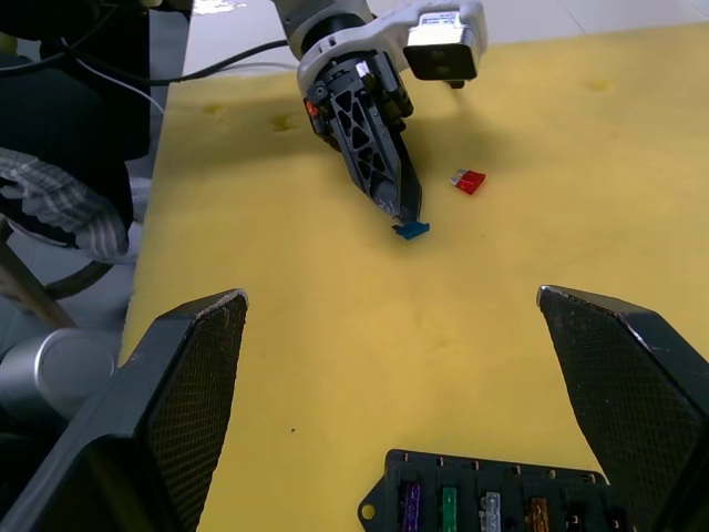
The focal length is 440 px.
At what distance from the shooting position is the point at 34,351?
0.358m

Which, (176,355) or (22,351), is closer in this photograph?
(176,355)

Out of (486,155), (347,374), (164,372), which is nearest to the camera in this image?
(164,372)

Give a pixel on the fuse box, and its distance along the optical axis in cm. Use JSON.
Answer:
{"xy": [499, 500], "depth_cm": 16.5}

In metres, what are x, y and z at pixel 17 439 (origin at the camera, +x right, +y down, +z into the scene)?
(-0.254, 0.132, 0.321)

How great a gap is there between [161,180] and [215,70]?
146 millimetres

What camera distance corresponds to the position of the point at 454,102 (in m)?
0.342

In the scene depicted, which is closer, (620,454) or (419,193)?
(620,454)

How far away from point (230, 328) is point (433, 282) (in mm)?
178

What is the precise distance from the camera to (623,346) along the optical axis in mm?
72

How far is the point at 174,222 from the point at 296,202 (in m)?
0.082

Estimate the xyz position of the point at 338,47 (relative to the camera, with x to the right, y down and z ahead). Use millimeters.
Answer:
(-10, -134, 268)

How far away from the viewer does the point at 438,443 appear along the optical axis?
0.202 m

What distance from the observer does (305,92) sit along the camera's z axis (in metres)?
0.286

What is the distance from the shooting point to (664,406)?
0.206ft

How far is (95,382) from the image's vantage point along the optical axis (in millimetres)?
385

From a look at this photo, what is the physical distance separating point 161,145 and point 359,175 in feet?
0.567

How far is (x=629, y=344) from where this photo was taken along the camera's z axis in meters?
0.070
